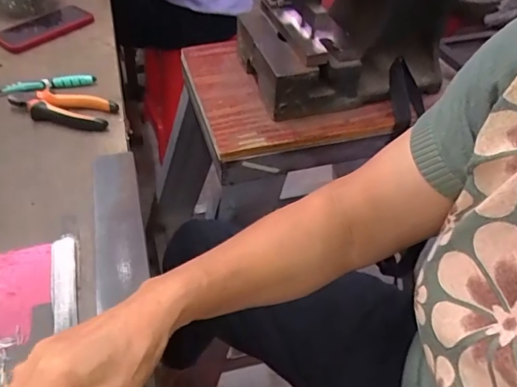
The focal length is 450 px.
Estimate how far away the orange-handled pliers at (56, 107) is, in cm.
62.0
